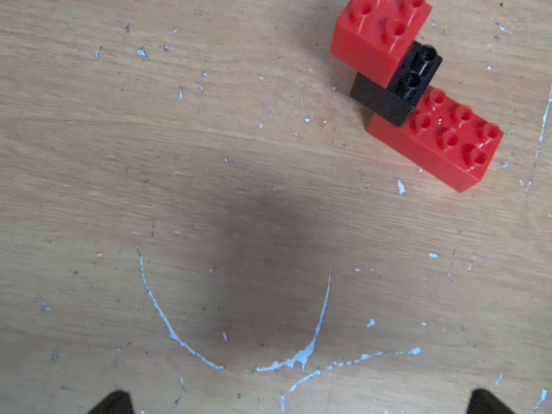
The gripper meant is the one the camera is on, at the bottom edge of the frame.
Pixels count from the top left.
the square red brick at (378, 25) observed depth = 14.6cm
finger alignment to the black brick at (395, 94) = Right: 4.8cm; up: 6.2cm
EE-frame delta to the long red brick at (442, 141) = Right: 7.6cm; up: 4.0cm; forward: 10.7cm
the square red brick at (378, 25) left or right of hand = Right
gripper advance to level with the black brick at (395, 94) = 10.5cm
